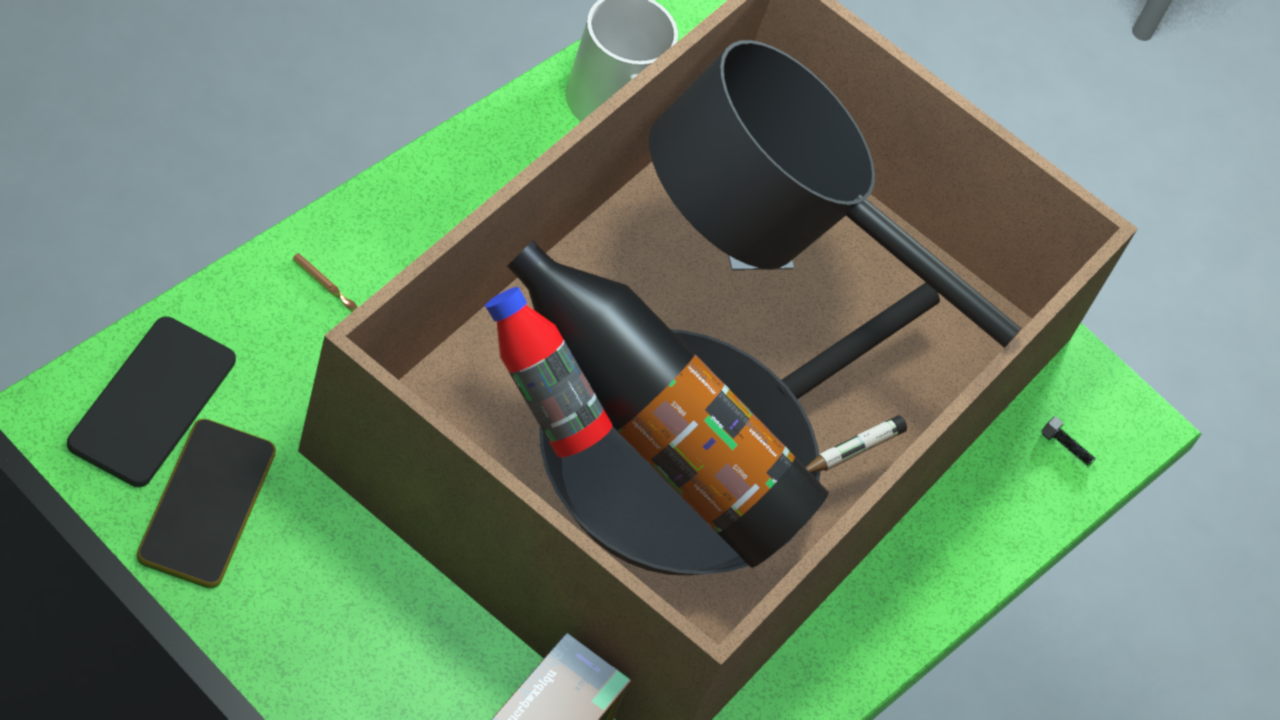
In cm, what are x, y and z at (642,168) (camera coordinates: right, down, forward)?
(0.2, -17.3, 258.3)

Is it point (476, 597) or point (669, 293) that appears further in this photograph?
point (669, 293)

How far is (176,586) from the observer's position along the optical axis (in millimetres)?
2250

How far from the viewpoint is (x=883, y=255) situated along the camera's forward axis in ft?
8.503

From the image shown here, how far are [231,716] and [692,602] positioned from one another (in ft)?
1.565

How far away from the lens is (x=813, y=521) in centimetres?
241.3

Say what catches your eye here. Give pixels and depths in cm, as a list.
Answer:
- marker [858, 444]: 238.9 cm

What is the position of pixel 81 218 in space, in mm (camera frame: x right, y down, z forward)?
(-633, -160, 3237)

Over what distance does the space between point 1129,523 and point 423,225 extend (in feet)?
3.803

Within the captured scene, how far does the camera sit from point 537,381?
2221 millimetres

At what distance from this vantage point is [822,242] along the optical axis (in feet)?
8.479

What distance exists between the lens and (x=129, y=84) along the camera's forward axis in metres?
3.358

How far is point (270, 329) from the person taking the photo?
2.404 m

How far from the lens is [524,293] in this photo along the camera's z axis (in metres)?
2.479

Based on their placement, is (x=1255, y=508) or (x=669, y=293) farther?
(x=1255, y=508)

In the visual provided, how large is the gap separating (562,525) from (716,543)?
0.250 meters

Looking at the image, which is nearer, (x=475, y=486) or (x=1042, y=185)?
(x=475, y=486)

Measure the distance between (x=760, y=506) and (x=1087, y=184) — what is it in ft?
4.796
